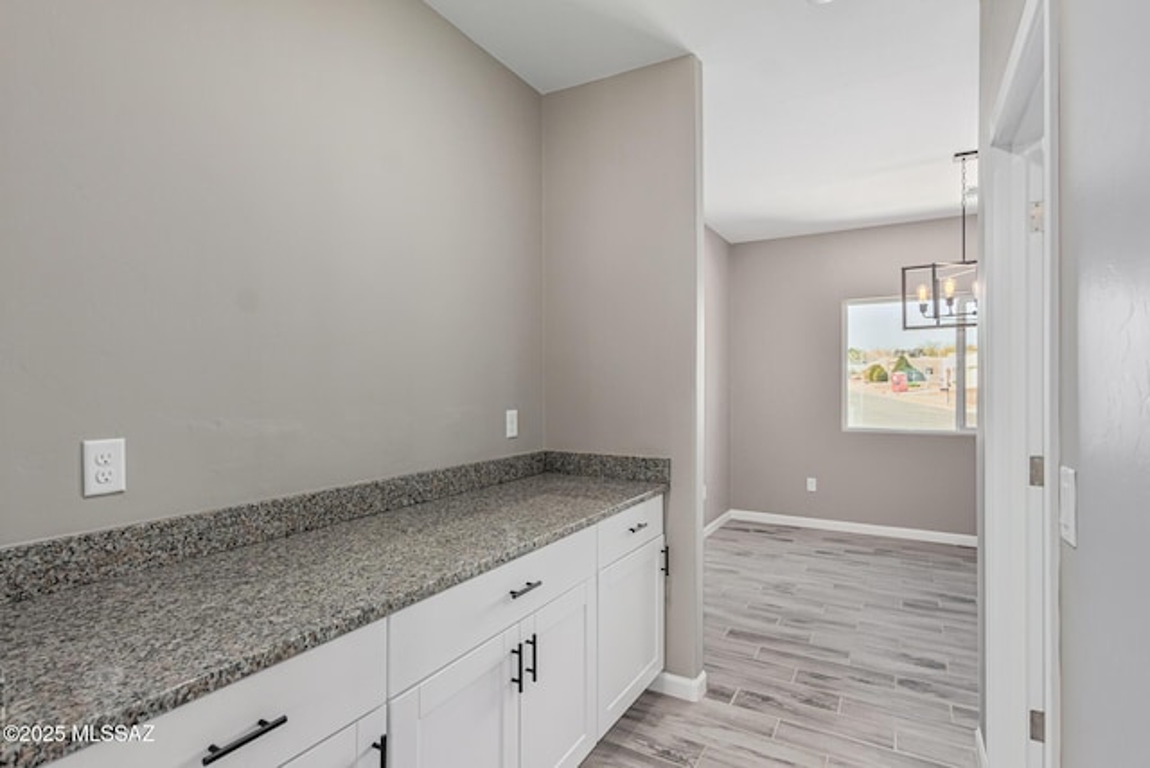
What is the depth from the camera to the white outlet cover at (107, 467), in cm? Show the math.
Edge pixels: (103, 438), (103, 496)
Actual span parallel to the image plane: about 12.4 cm
Span in pixels = 496 - 438 = 58 px
Focal length: about 600 px
Depth = focal length * actual span / span in pixels = 600 * 12.4 / 58 = 128.3 cm
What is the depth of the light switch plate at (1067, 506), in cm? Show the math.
Edge pixels: (1068, 466), (1067, 545)
Actual span parallel to the image plane: about 12.9 cm
Span in pixels = sqrt((1068 - 1067)^2 + (545 - 466)^2) = 79 px
Depth = focal length * actual span / span in pixels = 600 * 12.9 / 79 = 98.0 cm
